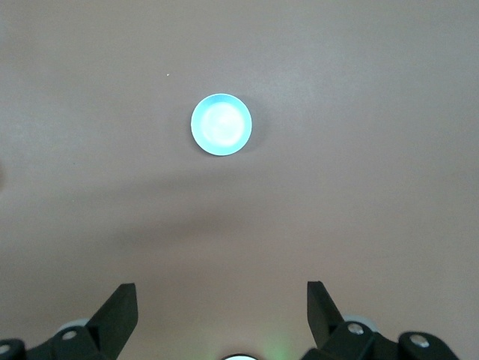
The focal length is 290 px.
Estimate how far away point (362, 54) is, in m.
0.584
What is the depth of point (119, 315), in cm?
12.8
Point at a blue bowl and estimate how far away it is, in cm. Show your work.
Pixel: (221, 125)
Endpoints: (221, 94), (221, 155)
Apparent size = 155 - 94 = 61 px
True size ~ 12.0 cm
Depth = focal length * true size / apparent size = 290 * 12.0 / 61 = 57.0 cm
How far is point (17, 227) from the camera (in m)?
0.640
